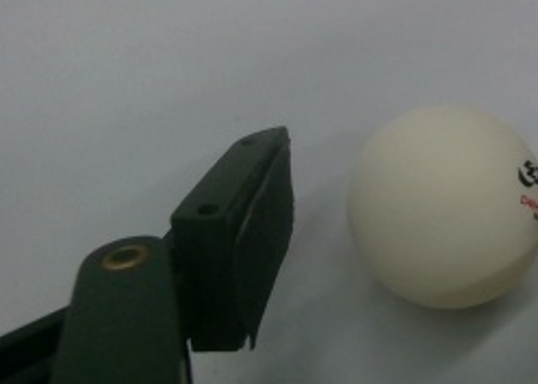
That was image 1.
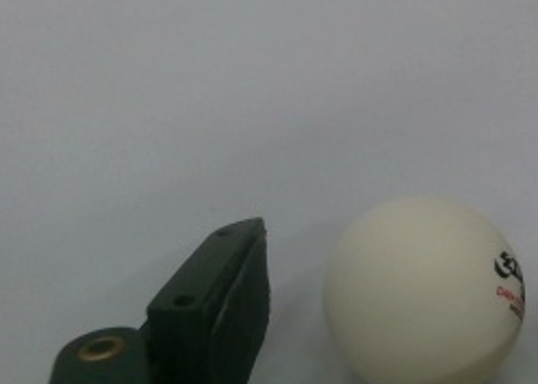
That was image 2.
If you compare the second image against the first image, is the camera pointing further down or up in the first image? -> down
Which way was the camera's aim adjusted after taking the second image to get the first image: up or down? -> down
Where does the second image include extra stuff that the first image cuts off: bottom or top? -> top
